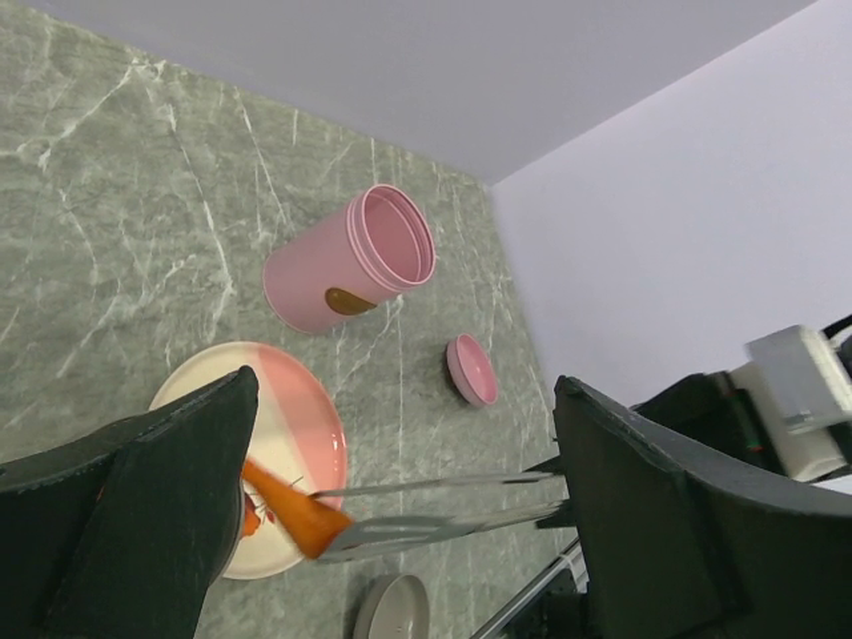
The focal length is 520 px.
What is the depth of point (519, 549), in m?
0.757
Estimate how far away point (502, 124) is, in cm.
89.3
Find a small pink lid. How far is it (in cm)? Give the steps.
Position in the image: (473, 369)
Edge pixels: (458, 337), (484, 407)
Span in pixels = sqrt((484 - 458)**2 + (407 - 337)**2) = 75 px
True span ~ 11.0 cm
Depth = focal length * true span / span in pixels = 520 * 11.0 / 75 = 76.3 cm
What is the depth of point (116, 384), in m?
0.413
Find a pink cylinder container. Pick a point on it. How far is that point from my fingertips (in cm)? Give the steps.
Where the fingertips would meet: pixel (403, 385), depth ~ 14.9 cm
Pink cylinder container: pixel (349, 260), depth ~ 48.4 cm
Ahead = object depth - fingertip depth = 48.4 - 14.9 = 33.5 cm
Right of the fingertips ~ -6.3 cm
Down from the fingertips ~ -7.6 cm
Straight-line distance = sqrt(ahead**2 + right**2 + down**2) = sqrt(33.5**2 + (-6.3)**2 + (-7.6)**2) = 34.9 cm
